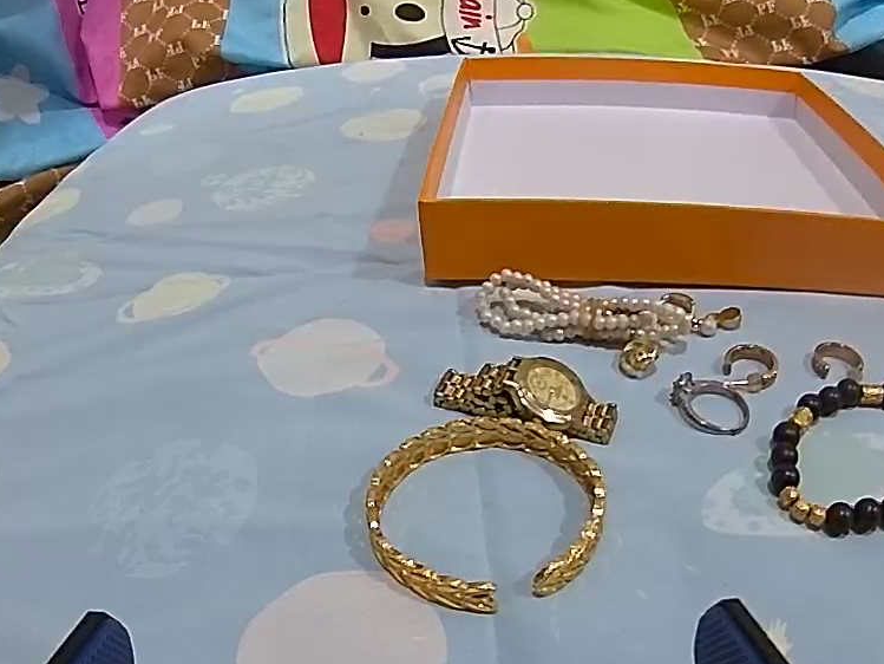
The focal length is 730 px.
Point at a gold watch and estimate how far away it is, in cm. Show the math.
Location: (542, 389)
Opposite edges: (446, 372), (616, 409)
Size in the image = √((616 − 446)² + (409 − 372)²) = 174 px
Physical size ≈ 5.2 cm
Depth = focal length × physical size / size in the image = 730 × 5.2 / 174 = 21.8 cm
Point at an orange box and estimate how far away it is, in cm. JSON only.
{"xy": [588, 170], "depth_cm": 32.8}
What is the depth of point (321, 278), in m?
0.275
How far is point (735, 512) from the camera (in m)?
0.170
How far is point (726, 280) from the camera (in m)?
0.241
